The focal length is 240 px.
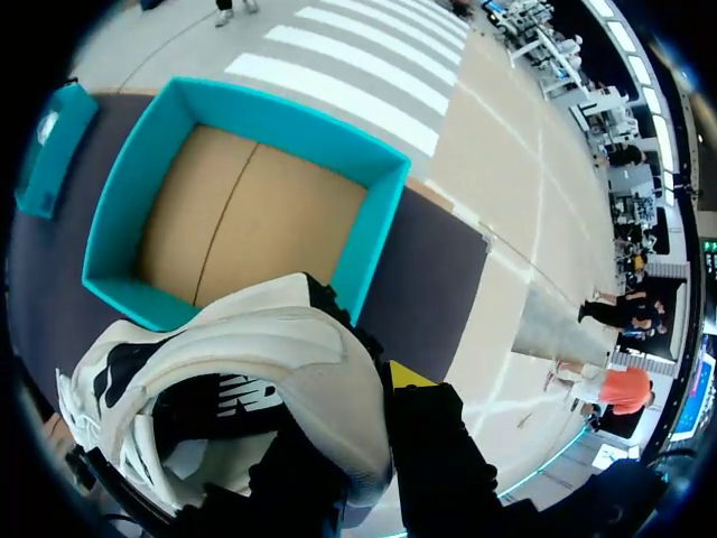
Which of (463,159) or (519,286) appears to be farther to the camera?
(519,286)

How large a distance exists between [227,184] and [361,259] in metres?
0.251

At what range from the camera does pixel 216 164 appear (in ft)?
0.956

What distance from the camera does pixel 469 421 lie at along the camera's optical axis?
5.291 ft

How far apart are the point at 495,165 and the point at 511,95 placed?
1.296 meters

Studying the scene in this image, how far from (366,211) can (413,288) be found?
0.586ft

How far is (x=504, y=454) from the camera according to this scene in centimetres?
203.6

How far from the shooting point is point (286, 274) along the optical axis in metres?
0.352

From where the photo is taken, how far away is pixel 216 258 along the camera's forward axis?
307 mm

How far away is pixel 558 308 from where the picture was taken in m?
2.090

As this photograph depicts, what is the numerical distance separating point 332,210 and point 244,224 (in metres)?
0.144

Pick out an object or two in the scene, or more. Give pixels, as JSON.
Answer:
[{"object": "sneaker", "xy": [259, 359]}]

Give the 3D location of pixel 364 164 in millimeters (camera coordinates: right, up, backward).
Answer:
(-13, 159, -311)

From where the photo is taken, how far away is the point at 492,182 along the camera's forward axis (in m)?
1.526

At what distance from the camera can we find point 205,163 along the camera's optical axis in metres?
0.283

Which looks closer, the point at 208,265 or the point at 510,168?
the point at 208,265

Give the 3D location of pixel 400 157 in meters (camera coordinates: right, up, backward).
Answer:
(0.033, 0.147, -0.266)

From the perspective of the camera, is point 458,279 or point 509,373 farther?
point 509,373
